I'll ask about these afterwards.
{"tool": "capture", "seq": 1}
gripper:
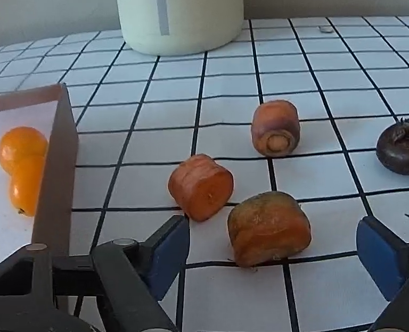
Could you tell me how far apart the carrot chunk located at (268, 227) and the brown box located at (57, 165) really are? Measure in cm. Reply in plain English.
distance from the carrot chunk located at (268, 227) to the brown box located at (57, 165) is roughly 11.4 centimeters
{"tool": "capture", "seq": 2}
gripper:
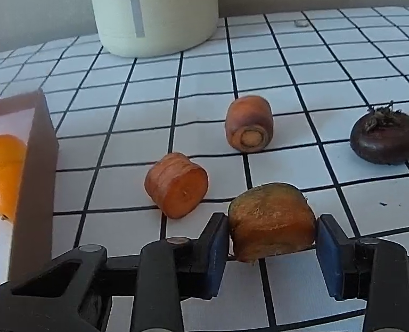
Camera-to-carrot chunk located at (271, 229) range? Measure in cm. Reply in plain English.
The carrot chunk located at (271, 229) is at a depth of 13.8 centimeters.
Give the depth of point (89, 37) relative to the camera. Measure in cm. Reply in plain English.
The distance from the camera to point (89, 37) is 46.6 centimeters.
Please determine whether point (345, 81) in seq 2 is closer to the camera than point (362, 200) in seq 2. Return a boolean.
False
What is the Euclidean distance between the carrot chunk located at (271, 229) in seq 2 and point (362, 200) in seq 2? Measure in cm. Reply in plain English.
As the crow flies, the carrot chunk located at (271, 229) in seq 2 to point (362, 200) in seq 2 is 8.4 centimeters.
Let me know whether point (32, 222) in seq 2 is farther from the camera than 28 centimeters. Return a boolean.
False
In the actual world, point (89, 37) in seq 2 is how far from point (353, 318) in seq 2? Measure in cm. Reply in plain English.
The distance of point (89, 37) in seq 2 from point (353, 318) in seq 2 is about 43.9 centimeters.
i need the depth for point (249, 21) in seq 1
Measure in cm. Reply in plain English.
In camera coordinates, point (249, 21) in seq 1 has a depth of 44.7 centimeters.
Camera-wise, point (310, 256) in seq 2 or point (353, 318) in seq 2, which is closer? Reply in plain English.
Out of point (310, 256) in seq 2 and point (353, 318) in seq 2, closest to the camera is point (353, 318) in seq 2.
